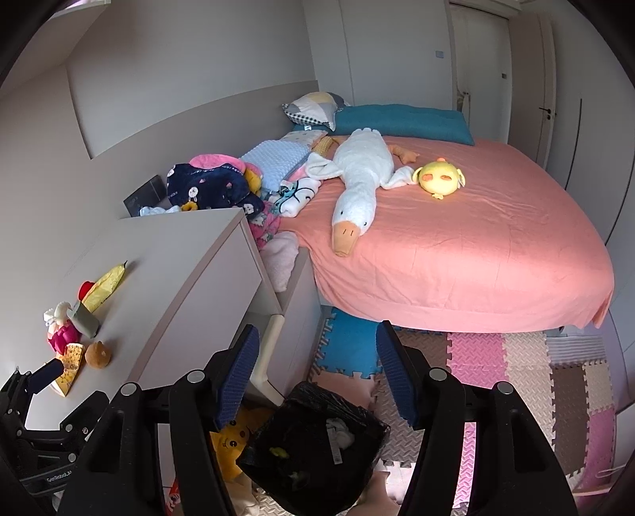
Input: Which is closer: the black-lined trash bin at <317, 448>, the spot at <506, 150>?
Output: The black-lined trash bin at <317, 448>
Input: More than 1.2 m between the camera and the spot at <331, 58>?
Output: Yep
Input: In terms of distance to the camera, which is greater: the spot at <236, 298> or the spot at <300, 146>?
Output: The spot at <300, 146>
Input: Depth to the spot at <210, 340>, please. Use m. A rough figure will do.
Output: ~0.36 m
Input: closest to cam between the spot at <437, 236> and the spot at <248, 121>?
Output: The spot at <437, 236>
Input: Work out how far the spot at <300, 146> is from the black-lined trash bin at <317, 448>. Use m. A rough figure will do.
Output: ~1.28 m
